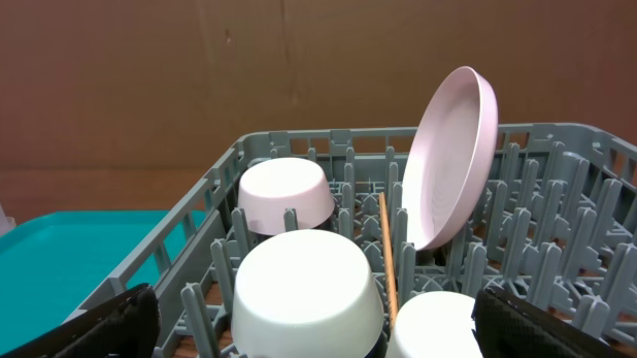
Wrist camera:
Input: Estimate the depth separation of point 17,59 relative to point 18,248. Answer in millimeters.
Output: ~192 mm
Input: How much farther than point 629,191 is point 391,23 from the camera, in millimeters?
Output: ~146 mm
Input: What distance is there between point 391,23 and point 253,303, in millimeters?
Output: ~473 mm
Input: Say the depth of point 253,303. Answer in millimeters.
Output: ~216 mm
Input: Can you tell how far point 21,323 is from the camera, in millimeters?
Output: ~334 mm
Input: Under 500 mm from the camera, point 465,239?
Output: yes
